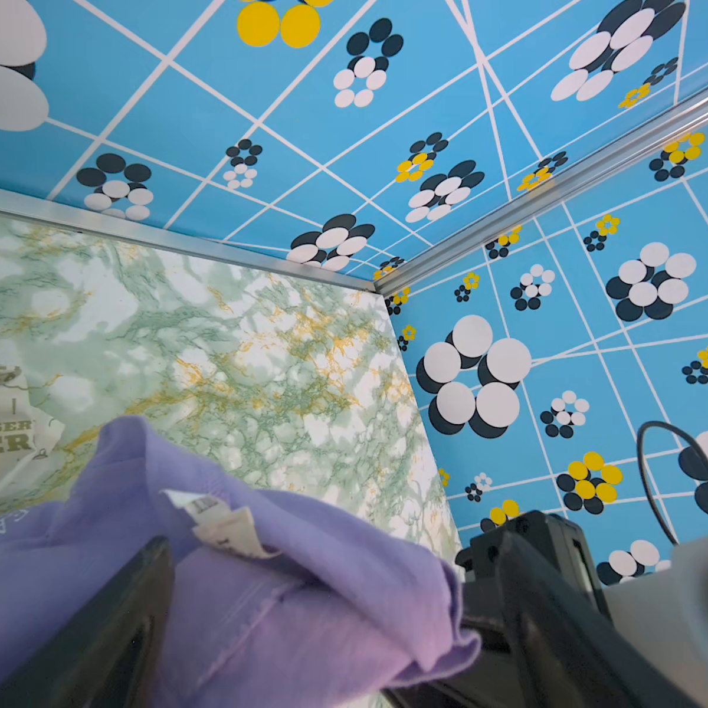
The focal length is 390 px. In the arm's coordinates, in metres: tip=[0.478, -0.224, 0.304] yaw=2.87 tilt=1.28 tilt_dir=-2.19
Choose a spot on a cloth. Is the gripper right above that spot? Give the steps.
Cloth: at (327, 623)
Where the gripper would land: (298, 562)
Offset right in the picture ≈ 0.012 m
Offset up in the picture ≈ -0.011 m
Picture right, in the arm's axes = (cos(yaw), sin(yaw)) = (cos(2.87), sin(2.87)) = (-0.963, 0.268)
Picture up, in the arm's axes = (-sin(yaw), cos(yaw)) = (-0.268, -0.963)
Move = offset right * picture right + offset up * picture up = 0.012 * (-0.963, 0.268) + (-0.011) * (-0.268, -0.963) = (-0.009, 0.014) m
Target = tip + move = (0.478, -0.224) + (-0.009, 0.014) = (0.469, -0.210) m
Distance to move = sqrt((-0.009)^2 + 0.014^2) = 0.017 m
Lined up (within 0.02 m)? 0.017 < 0.02, so yes
